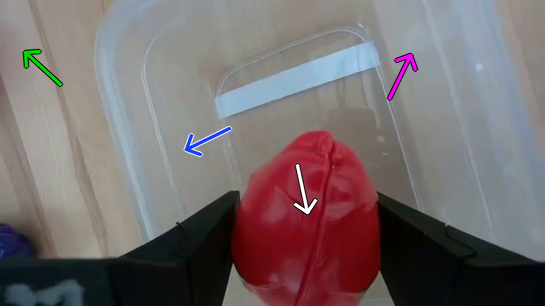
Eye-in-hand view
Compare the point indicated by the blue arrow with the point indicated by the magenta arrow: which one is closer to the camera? the point indicated by the magenta arrow
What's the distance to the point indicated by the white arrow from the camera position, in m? about 0.070 m
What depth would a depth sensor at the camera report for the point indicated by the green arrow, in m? about 0.178 m
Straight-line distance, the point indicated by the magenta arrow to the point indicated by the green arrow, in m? about 0.230 m
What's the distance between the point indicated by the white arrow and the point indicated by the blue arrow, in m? about 0.102 m
